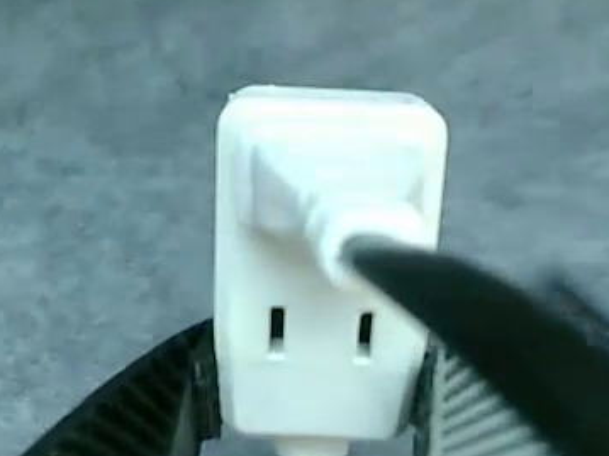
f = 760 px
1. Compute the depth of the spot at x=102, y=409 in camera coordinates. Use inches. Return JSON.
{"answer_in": 4.1}
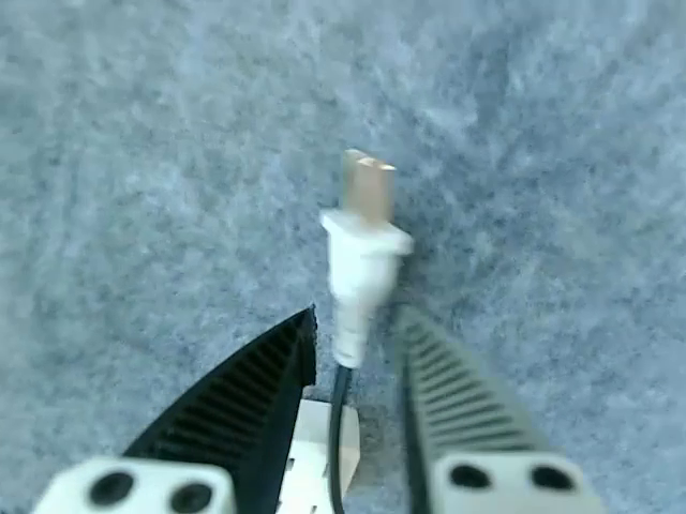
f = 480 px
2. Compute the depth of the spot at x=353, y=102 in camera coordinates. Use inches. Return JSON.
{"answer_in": 4.8}
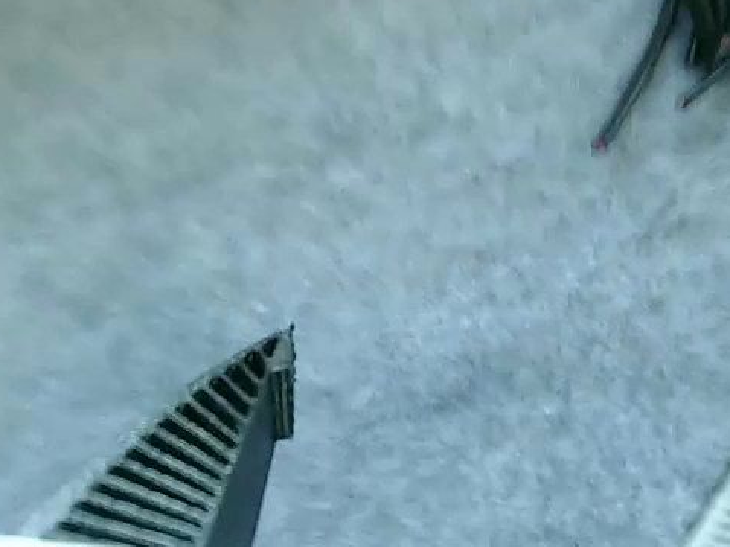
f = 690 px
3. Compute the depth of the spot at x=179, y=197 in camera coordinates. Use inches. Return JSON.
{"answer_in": 11.0}
